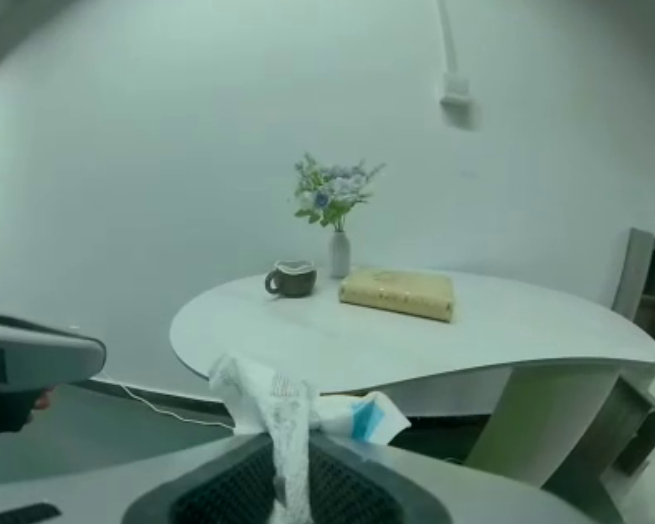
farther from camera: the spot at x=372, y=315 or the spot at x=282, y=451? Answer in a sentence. The spot at x=372, y=315 is further away.
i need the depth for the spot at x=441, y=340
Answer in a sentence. It's roughly 15.0 inches from the lens.
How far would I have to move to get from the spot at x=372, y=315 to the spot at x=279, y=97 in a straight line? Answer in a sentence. My estimate is 28.4 inches.
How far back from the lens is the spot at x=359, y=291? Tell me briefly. Estimated at 20.0 inches.
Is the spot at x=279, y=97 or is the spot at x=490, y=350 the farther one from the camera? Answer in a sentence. My answer is the spot at x=279, y=97.
